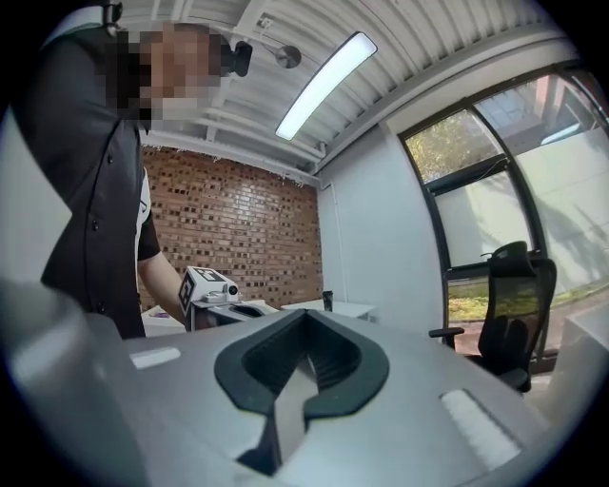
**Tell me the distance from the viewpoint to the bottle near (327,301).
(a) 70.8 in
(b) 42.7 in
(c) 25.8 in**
b

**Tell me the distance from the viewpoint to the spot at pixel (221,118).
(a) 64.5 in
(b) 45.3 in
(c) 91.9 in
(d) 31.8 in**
b

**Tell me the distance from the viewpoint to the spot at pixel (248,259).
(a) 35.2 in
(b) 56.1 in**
b

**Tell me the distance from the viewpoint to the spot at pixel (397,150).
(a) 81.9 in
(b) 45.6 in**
b

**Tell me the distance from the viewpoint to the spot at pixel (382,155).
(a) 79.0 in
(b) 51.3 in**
b

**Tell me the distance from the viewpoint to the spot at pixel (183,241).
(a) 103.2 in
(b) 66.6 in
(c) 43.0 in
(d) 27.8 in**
c

